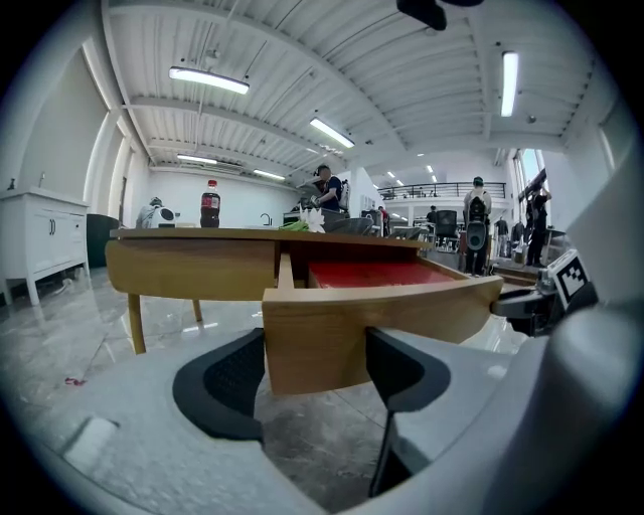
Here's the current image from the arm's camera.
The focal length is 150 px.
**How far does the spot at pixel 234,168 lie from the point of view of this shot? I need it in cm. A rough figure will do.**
445cm

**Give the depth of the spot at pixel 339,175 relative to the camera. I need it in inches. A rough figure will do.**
197in

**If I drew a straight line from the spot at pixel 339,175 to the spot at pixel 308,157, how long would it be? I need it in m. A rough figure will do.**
1.27m

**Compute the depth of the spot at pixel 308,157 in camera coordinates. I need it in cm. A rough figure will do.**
437cm

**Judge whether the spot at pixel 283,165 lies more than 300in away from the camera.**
nope

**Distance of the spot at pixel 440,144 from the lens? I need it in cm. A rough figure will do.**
244cm

